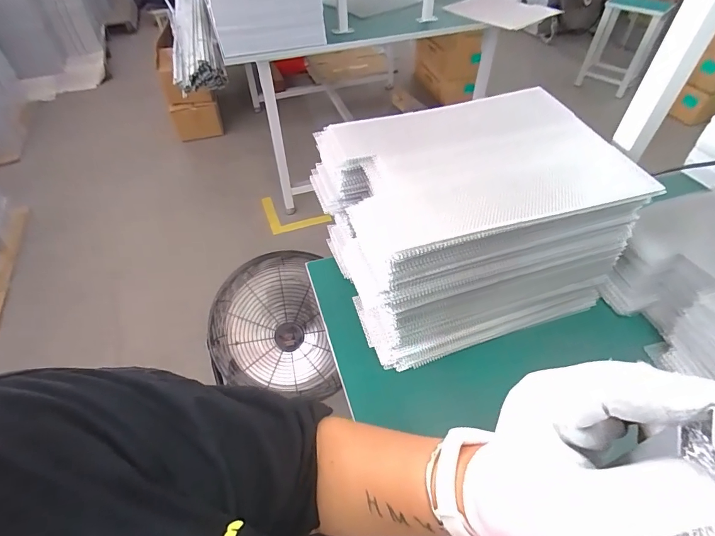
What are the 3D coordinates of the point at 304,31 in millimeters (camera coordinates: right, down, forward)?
(-174, -775, 1292)

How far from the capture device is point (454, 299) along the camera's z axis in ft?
1.557

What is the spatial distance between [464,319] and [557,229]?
15.9 cm

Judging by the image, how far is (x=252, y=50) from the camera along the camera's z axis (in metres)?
1.270

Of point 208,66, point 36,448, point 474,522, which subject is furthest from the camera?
point 208,66

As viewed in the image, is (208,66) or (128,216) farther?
(128,216)

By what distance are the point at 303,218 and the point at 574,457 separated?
67.95 inches

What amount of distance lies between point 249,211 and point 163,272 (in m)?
0.517

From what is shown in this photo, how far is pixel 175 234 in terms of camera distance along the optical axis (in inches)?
80.14

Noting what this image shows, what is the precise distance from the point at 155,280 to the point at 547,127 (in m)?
1.894

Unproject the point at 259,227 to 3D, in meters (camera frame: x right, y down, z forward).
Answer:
(-0.498, -0.207, 2.012)

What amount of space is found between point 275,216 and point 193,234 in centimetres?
49.1

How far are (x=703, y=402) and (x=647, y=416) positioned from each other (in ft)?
0.063

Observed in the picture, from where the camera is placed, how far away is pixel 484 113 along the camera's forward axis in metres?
0.556

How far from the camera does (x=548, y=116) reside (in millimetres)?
537

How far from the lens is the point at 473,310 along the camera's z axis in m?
0.508

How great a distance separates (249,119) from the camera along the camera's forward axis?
2.702 metres

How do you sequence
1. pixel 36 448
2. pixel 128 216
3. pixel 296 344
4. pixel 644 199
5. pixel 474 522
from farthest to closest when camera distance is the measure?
1. pixel 128 216
2. pixel 296 344
3. pixel 644 199
4. pixel 474 522
5. pixel 36 448

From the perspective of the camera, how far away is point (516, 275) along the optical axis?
483 millimetres

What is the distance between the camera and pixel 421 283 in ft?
1.437

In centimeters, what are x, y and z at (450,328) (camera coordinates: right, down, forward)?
(12.4, 8.1, 52.4)

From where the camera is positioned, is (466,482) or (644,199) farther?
(644,199)
